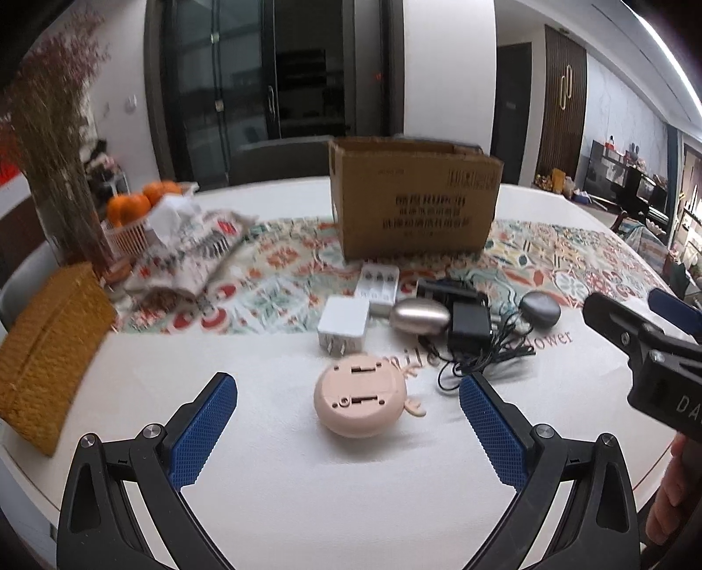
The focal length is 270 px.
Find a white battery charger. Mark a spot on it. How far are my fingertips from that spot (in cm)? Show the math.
Where the fingertips would meet: pixel (347, 368), depth ≈ 13.1 cm
White battery charger: pixel (377, 285), depth ≈ 32.1 cm
Ahead = object depth - fingertip depth = 32.1 - 13.1 = 19.0 cm
Right of the fingertips ≈ 3.5 cm
Down from the fingertips ≈ -5.0 cm
Straight-line distance = √(ahead² + right² + down²) = √(19.0² + 3.5² + (-5.0)²) = 20.0 cm
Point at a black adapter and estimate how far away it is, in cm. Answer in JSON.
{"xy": [469, 327], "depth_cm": 23.8}
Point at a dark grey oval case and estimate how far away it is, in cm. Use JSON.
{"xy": [541, 309], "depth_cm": 25.7}
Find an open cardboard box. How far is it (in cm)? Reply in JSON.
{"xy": [417, 197], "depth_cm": 31.8}
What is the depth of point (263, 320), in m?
0.29
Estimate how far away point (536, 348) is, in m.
0.24
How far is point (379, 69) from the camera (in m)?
1.20
